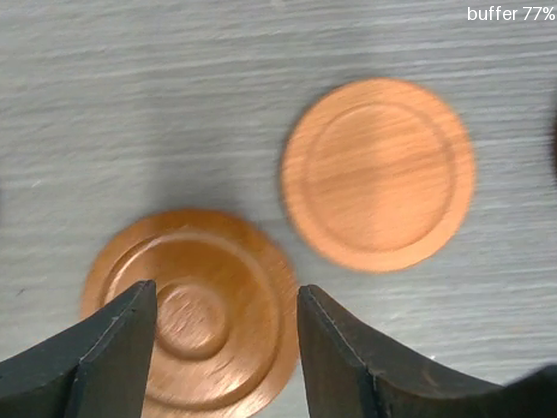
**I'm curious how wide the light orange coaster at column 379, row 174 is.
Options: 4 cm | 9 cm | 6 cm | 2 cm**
9 cm

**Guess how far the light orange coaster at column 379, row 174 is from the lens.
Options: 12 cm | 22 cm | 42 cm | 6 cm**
22 cm

